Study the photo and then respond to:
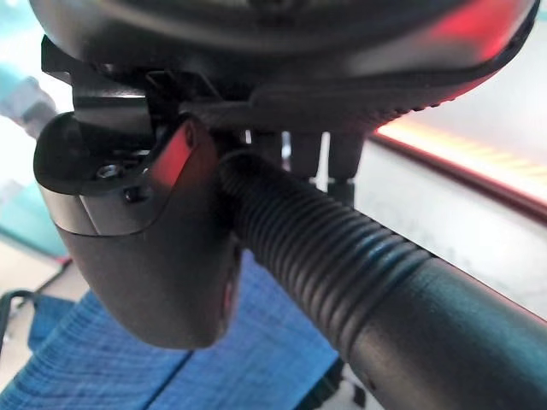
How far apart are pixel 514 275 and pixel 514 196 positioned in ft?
0.650

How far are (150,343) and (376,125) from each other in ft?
0.319

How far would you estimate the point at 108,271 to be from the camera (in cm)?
6.3

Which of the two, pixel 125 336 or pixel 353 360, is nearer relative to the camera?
pixel 353 360

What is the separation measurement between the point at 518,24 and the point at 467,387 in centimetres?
7.1

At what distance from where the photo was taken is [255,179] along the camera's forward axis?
0.086 m

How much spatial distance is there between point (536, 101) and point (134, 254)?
0.718m

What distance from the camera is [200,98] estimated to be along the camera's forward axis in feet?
0.204

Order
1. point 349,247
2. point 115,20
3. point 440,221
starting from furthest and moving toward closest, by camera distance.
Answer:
point 440,221 > point 349,247 > point 115,20

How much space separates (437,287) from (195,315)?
63mm

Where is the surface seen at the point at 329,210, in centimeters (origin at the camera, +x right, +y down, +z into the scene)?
(1.6, -0.1, 7.3)

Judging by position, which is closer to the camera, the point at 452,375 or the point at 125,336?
the point at 452,375

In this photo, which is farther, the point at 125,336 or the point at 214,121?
the point at 125,336

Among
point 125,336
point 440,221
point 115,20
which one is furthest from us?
point 440,221

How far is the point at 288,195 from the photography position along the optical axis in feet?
0.262

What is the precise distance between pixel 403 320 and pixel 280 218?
0.040m

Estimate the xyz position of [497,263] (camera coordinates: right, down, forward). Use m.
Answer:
(0.484, 0.107, 0.548)

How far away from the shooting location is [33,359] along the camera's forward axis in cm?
10.5

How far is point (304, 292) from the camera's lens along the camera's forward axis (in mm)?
65

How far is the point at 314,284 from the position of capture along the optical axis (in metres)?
0.063

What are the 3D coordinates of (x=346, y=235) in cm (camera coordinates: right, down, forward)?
(1.9, 0.5, 6.6)

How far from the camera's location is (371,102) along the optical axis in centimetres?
6.0

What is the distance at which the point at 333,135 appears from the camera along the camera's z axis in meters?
0.108
